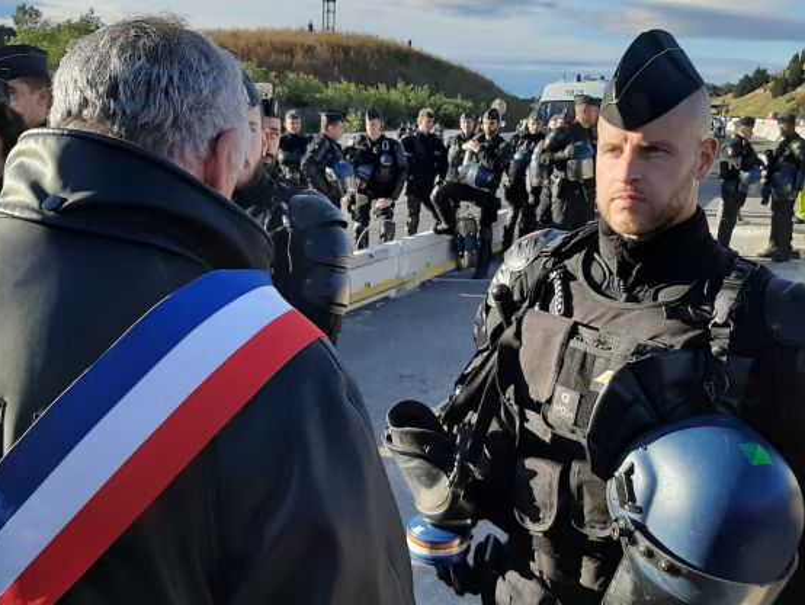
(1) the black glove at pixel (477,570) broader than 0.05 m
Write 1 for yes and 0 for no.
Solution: 1
